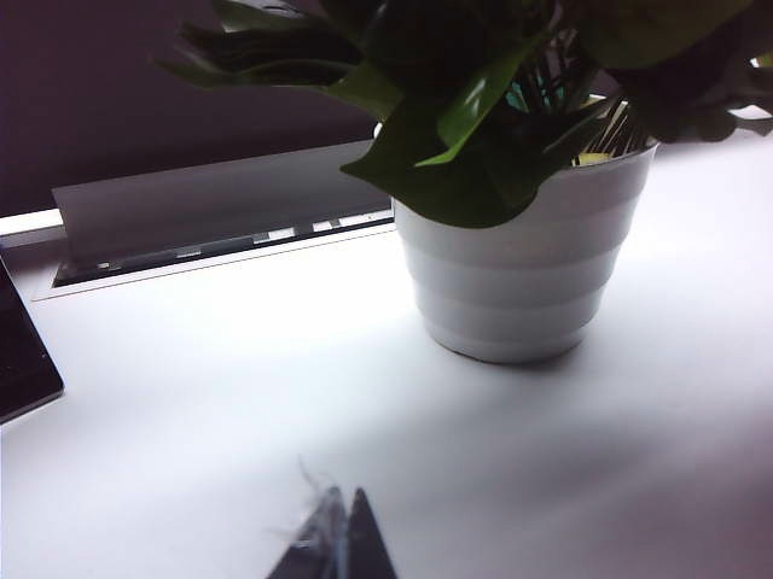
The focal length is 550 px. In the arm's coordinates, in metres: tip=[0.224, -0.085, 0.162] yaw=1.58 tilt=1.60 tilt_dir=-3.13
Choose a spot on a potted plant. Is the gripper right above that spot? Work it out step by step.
Potted plant: pixel (511, 171)
Going straight down, the gripper lands: below the picture
Gap right in the picture ≈ 0.048 m
Gap up in the picture ≈ 0.112 m
Picture right, in the arm's axes = (cos(yaw), sin(yaw)) = (cos(1.58), sin(1.58)) = (-0.009, 1.000)
Picture up, in the arm's axes = (-sin(yaw), cos(yaw)) = (-1.000, -0.009)
Move = gap right · picture right + gap up · picture up = 0.048 · (-0.009, 1.000) + 0.112 · (-1.000, -0.009) = (-0.112, 0.047) m
Goal = tip + move = (0.224, -0.085) + (-0.112, 0.047) = (0.112, -0.038) m
Distance to move = √((-0.112)² + 0.047²) = 0.121 m
Lined up (within 0.02 m)? 0.121 ≥ 0.02, so no
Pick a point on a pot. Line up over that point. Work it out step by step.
Pot: pixel (509, 292)
Going straight down, the gripper lands: below the picture
Gap right in the picture ≈ 0.061 m
Gap up in the picture ≈ 0.199 m
Picture right, in the arm's axes = (cos(yaw), sin(yaw)) = (cos(1.58), sin(1.58)) = (-0.009, 1.000)
Picture up, in the arm's axes = (-sin(yaw), cos(yaw)) = (-1.000, -0.009)
Move = gap right · picture right + gap up · picture up = 0.061 · (-0.009, 1.000) + 0.199 · (-1.000, -0.009) = (-0.200, 0.059) m
Goal = tip + move = (0.224, -0.085) + (-0.200, 0.059) = (0.024, -0.026) m
Distance to move = √((-0.200)² + 0.059²) = 0.209 m
Lined up to begin with (within 0.02 m)? 0.209 ≥ 0.02, so no
